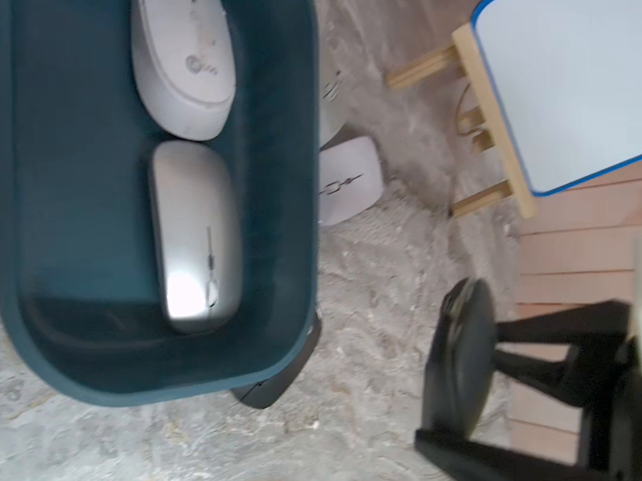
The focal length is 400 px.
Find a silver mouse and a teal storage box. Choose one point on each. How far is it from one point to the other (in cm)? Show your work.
Silver mouse: pixel (191, 186), depth ≈ 23.6 cm
Teal storage box: pixel (79, 136), depth ≈ 21.4 cm
Gap across the image ≈ 5.7 cm
Depth gap = 23.6 − 21.4 = 2.2 cm
Straight-line distance = √(gap across the image² + depth gap²) = √(5.7² + 2.2²) = 6.1 cm
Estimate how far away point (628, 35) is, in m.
0.328
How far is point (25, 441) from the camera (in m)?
0.203
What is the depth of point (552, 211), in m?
0.700
